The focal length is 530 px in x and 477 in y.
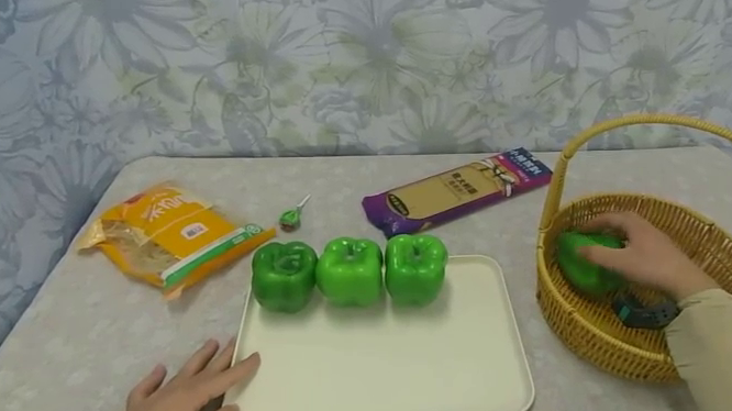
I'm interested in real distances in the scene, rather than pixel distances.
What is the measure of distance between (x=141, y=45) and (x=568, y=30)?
0.59 m

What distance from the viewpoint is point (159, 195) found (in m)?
0.73

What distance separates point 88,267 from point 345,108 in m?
0.41

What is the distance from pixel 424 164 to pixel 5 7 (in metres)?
0.56

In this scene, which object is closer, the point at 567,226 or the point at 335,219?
the point at 567,226

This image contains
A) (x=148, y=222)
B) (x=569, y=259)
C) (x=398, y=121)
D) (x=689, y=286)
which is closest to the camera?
(x=689, y=286)

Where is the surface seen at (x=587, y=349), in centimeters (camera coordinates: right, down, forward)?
(22.8, 16.4, 54.7)

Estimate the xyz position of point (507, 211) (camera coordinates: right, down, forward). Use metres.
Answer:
(0.203, 0.010, 0.745)

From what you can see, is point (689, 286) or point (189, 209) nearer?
point (689, 286)

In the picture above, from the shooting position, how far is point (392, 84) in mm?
785

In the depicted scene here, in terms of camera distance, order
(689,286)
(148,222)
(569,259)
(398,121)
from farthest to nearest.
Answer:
1. (398,121)
2. (148,222)
3. (569,259)
4. (689,286)

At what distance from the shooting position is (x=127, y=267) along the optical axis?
2.283 feet

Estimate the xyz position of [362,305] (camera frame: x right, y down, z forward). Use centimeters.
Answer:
(0.0, 12.0, 61.4)

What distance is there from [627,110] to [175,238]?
2.284ft

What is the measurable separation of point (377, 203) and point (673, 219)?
15.27 inches

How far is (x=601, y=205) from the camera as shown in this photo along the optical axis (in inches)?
25.84

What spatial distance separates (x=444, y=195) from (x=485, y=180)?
0.07 metres

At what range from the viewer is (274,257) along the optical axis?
0.61 meters

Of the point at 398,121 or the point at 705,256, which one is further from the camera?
the point at 398,121

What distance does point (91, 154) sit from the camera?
0.80 metres

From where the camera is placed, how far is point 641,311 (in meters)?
0.50

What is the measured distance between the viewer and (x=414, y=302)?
0.61m

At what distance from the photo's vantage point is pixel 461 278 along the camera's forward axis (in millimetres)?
658
